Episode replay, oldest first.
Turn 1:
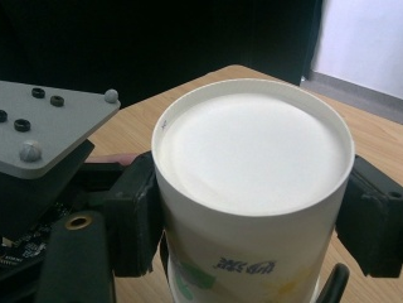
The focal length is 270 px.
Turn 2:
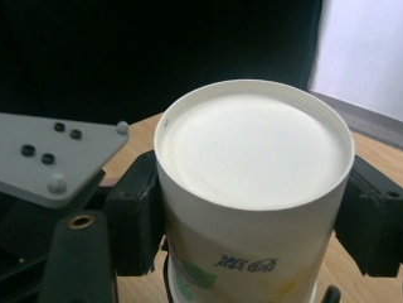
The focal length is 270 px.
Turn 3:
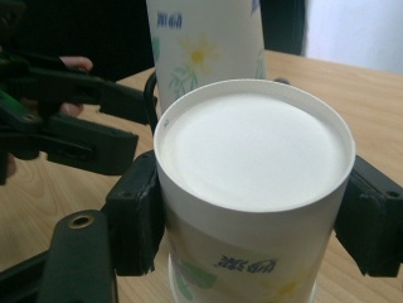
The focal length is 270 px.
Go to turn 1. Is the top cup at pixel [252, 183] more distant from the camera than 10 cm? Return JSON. {"estimate": false}
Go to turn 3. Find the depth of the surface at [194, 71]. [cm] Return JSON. {"estimate_cm": 13.3}
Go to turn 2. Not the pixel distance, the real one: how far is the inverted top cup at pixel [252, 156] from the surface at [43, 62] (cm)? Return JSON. {"estimate_cm": 113.5}
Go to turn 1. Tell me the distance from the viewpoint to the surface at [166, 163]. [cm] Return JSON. {"estimate_cm": 7.5}
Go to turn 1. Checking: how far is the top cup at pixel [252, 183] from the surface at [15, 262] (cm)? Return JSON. {"estimate_cm": 10.0}
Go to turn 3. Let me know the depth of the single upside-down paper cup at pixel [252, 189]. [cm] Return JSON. {"estimate_cm": 6.7}
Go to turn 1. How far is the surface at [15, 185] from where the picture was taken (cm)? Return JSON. {"estimate_cm": 9.8}
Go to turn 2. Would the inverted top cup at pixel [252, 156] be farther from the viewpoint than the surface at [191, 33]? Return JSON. {"estimate": false}
